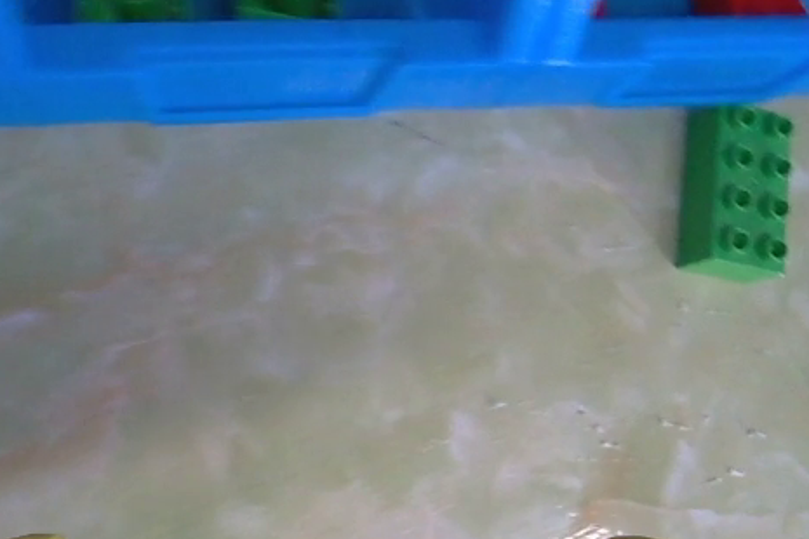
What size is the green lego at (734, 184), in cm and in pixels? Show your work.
Actual span ~ 6.4 cm
Edge pixels: (731, 278), (738, 106)
Span in the image = sqrt((738 - 731)**2 + (278 - 106)**2) = 172 px
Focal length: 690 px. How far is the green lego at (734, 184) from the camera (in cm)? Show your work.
Distance from the camera = focal length * actual span / span in the image = 690 * 6.4 / 172 = 25.7 cm
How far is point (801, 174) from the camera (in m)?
0.282
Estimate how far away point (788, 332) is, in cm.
27.1
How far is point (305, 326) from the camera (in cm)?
23.4
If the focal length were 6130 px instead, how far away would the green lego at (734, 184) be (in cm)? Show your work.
Distance from the camera = focal length * actual span / span in the image = 6130 * 6.4 / 172 = 228.1 cm
